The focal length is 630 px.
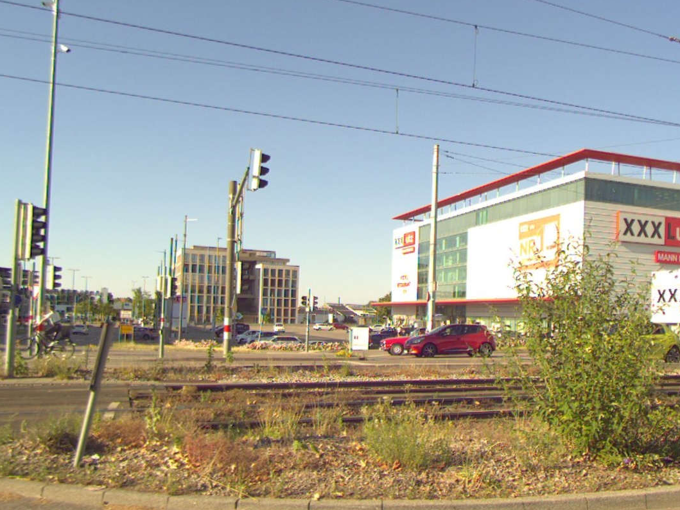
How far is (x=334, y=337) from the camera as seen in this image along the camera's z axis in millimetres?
40974

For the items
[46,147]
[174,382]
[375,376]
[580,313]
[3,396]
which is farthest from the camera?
[46,147]

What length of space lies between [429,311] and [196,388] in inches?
1047

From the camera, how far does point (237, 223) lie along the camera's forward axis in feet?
76.1

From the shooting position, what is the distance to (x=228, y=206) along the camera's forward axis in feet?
74.2

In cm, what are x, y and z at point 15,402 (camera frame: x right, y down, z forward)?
(-477, 210, 944)

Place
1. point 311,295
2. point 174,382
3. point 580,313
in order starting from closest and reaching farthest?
point 580,313 → point 174,382 → point 311,295

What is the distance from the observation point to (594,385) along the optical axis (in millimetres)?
5577

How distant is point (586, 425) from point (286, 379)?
28.8 feet

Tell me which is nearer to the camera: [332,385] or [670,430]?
[670,430]

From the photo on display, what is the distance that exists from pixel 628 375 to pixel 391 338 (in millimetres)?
26170

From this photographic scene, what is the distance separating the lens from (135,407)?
9.34 metres

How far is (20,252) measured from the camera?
13296 millimetres

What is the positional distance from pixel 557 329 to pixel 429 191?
33184 millimetres

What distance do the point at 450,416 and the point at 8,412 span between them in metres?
6.11

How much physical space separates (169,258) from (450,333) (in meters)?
41.0

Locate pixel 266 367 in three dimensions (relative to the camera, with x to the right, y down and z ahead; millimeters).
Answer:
(-1755, 2611, 15149)

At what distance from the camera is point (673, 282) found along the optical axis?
169 feet

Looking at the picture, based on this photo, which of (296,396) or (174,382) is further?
(174,382)

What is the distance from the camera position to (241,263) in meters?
23.3

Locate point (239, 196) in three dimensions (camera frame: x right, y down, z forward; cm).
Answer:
(-363, -200, 2338)

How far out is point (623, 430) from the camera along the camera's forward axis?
18.1 feet

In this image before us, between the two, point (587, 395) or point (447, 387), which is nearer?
point (587, 395)
